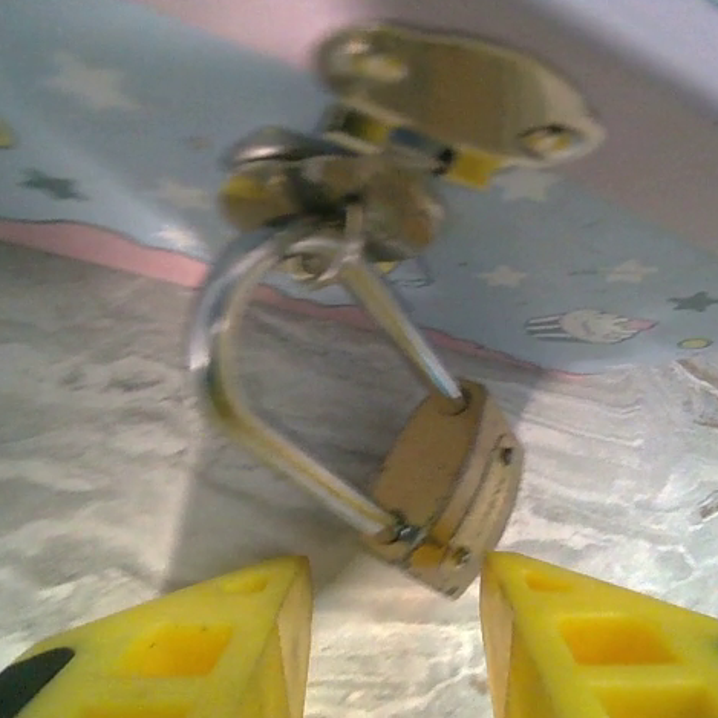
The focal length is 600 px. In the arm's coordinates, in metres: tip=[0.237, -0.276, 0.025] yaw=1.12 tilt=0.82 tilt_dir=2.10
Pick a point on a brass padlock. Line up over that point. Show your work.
Brass padlock: at (435, 513)
Going straight down, the gripper lands at: (392, 586)
Offset right in the image ≈ -0.001 m
Offset up in the image ≈ 0.012 m
Image right, in the arm's axes = (cos(yaw), sin(yaw)) = (cos(1.12), sin(1.12)) = (0.436, 0.900)
Image up, in the arm's axes = (-sin(yaw), cos(yaw)) = (-0.900, 0.436)
Move = offset right × image right + offset up × image up = -0.001 × (0.436, 0.900) + 0.012 × (-0.900, 0.436) = (-0.011, 0.004) m
Goal = tip + move = (0.237, -0.276) + (-0.011, 0.004) = (0.226, -0.272) m
Distance to move = √((-0.011)² + 0.004²) = 0.012 m
Lined up to begin with (within 0.02 m)? 0.012 < 0.02, so yes
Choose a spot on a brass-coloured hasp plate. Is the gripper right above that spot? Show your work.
Brass-coloured hasp plate: at (470, 103)
Going straight down, the gripper lands at: (392, 586)
Offset right in the image ≈ -0.025 m (measured in the arm's xy plane; from this camera angle, the point appears right of the landing spot)
Offset up in the image ≈ 0.042 m
Image right, in the arm's axes = (cos(yaw), sin(yaw)) = (cos(1.12), sin(1.12)) = (0.436, 0.900)
Image up, in the arm's axes = (-sin(yaw), cos(yaw)) = (-0.900, 0.436)
Move = offset right × image right + offset up × image up = -0.025 × (0.436, 0.900) + 0.042 × (-0.900, 0.436) = (-0.049, -0.004) m
Goal = tip + move = (0.237, -0.276) + (-0.049, -0.004) = (0.188, -0.280) m
Distance to move = √((-0.049)² + (-0.004)²) = 0.049 m
Lined up (within 0.02 m)? 0.049 ≥ 0.02, so no
